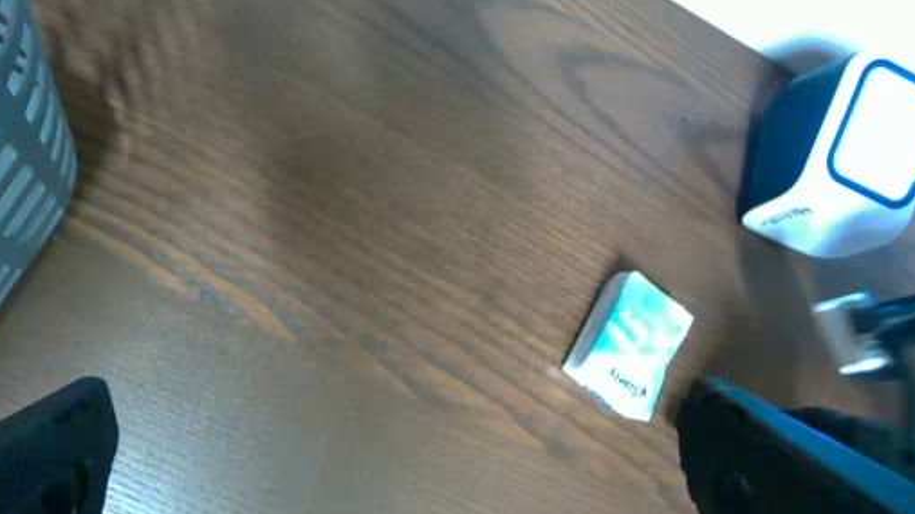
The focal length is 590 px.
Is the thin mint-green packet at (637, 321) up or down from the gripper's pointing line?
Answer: Down.
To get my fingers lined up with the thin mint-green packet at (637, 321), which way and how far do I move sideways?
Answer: 0.147 m right.
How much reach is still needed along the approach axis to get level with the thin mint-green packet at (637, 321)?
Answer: About 0.213 m.
